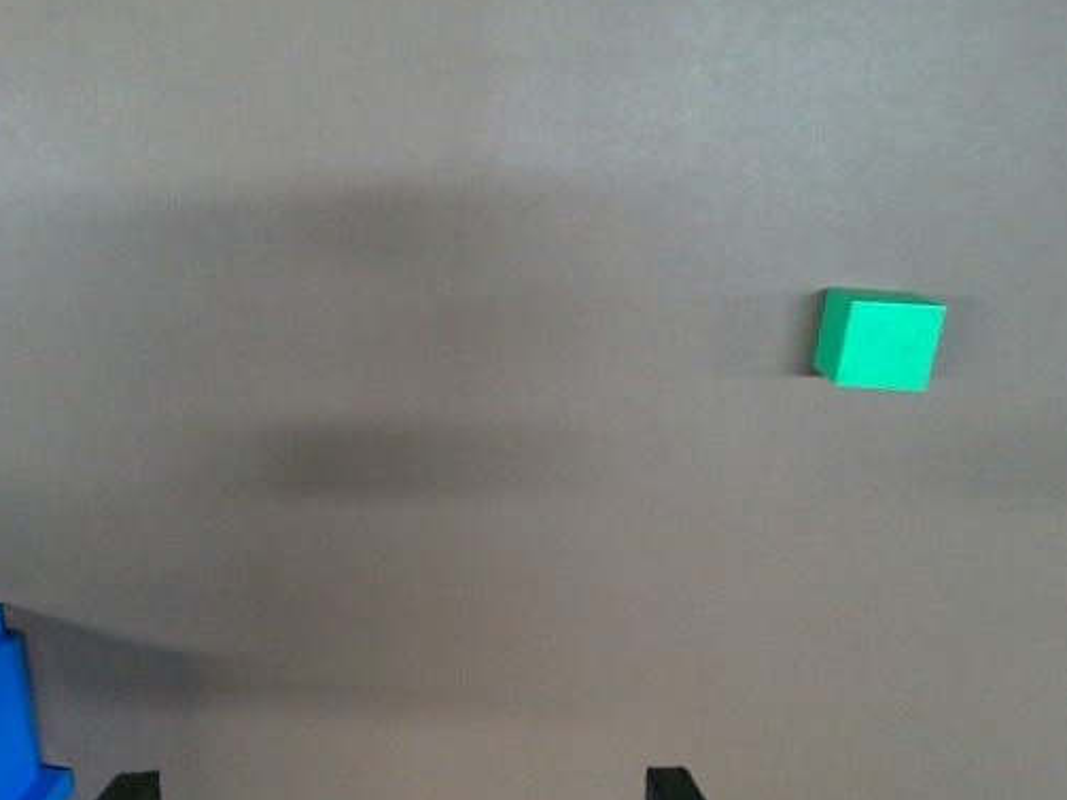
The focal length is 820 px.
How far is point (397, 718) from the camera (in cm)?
45.8
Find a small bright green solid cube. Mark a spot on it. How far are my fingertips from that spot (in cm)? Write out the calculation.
Where the fingertips would meet: at (405, 784), depth ≈ 16.4 cm
Small bright green solid cube: at (881, 334), depth ≈ 32.2 cm
Ahead = object depth - fingertip depth = 32.2 - 16.4 = 15.8 cm
Right of the fingertips ≈ 17.8 cm
Down from the fingertips ≈ -11.9 cm
Straight-line distance = sqrt(ahead^2 + right^2 + down^2) = sqrt(15.8^2 + 17.8^2 + (-11.9)^2) = 26.6 cm
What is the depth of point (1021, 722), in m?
0.409
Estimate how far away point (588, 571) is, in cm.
41.0
